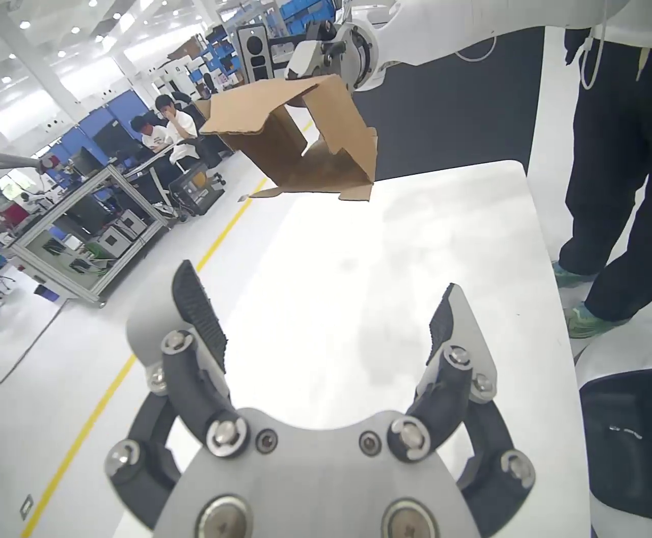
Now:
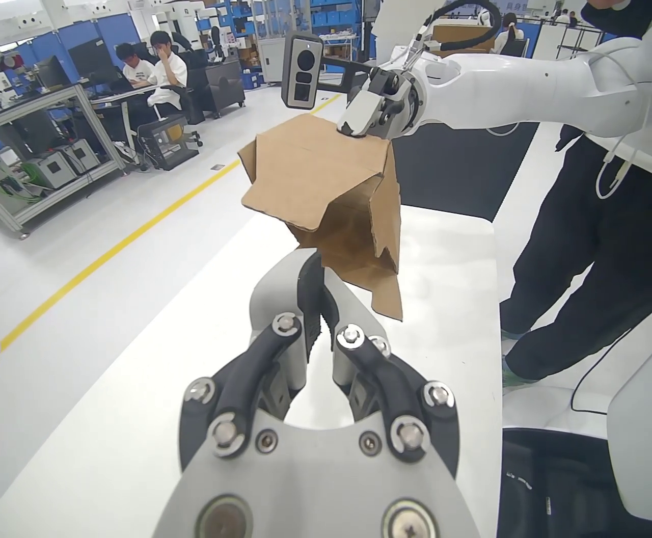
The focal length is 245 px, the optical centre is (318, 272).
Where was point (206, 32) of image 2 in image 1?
[200, 81]
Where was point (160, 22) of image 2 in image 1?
[159, 87]
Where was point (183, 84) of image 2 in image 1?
[194, 135]
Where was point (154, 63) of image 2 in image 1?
[165, 125]
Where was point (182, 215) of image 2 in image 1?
[224, 249]
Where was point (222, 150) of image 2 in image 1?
[243, 181]
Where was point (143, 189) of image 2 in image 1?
[187, 237]
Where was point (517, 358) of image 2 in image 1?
[598, 300]
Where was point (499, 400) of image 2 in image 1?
[567, 345]
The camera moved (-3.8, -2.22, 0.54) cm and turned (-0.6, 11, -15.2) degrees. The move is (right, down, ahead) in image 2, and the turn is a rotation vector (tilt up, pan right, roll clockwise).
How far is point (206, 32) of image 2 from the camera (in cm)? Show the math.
Same point in image 1: (200, 81)
Lens distortion: too large to triangulate
Depth by eye ~ 369.6 cm
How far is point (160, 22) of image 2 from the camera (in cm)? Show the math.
Same point in image 1: (159, 87)
Lens distortion: too large to triangulate
Depth by eye ~ 292.4 cm
